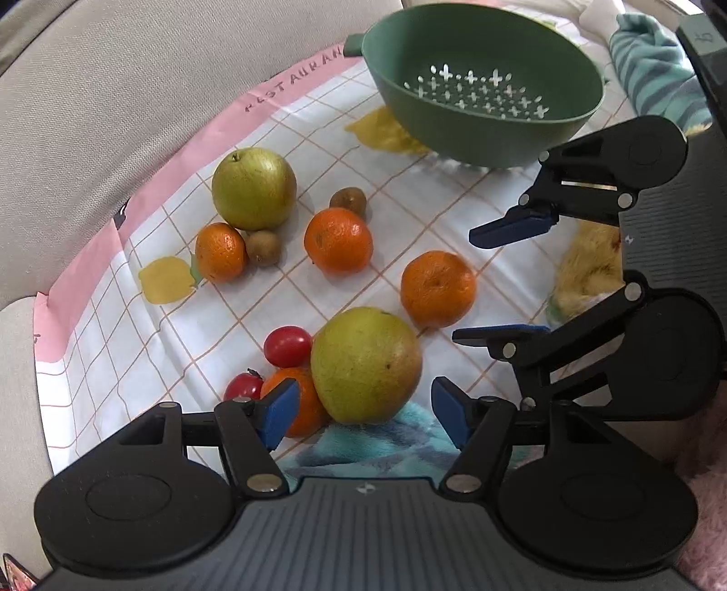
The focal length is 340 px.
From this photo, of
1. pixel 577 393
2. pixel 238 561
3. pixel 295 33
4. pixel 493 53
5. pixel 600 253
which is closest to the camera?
pixel 238 561

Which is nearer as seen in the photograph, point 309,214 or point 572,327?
point 572,327

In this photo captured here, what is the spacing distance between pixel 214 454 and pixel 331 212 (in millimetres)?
180

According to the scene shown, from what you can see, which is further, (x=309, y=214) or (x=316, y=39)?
(x=316, y=39)

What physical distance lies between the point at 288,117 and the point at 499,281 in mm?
258

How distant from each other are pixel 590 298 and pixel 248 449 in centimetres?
22.8

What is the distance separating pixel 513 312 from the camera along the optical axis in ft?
0.70

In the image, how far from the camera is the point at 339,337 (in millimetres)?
175

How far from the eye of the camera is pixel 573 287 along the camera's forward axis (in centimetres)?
20.5

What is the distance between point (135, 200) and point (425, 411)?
14.35 inches

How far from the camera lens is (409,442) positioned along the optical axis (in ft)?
0.58

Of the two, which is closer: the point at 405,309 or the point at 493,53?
the point at 405,309

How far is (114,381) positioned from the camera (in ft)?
0.79

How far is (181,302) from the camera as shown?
249 mm

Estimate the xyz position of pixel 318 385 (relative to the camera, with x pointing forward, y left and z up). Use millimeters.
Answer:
(174, 25, -43)

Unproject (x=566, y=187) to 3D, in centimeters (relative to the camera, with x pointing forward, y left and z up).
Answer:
(13.5, -9.6, 5.6)

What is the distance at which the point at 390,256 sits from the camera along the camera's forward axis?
237 mm

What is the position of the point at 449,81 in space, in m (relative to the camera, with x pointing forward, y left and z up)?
(0.285, -0.086, 0.228)

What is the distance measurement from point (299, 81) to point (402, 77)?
140 mm

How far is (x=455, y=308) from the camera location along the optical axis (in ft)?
0.64

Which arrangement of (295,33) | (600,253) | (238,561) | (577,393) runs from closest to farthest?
(238,561), (577,393), (600,253), (295,33)

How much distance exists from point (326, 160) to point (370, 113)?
0.07m

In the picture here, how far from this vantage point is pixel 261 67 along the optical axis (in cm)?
35.5
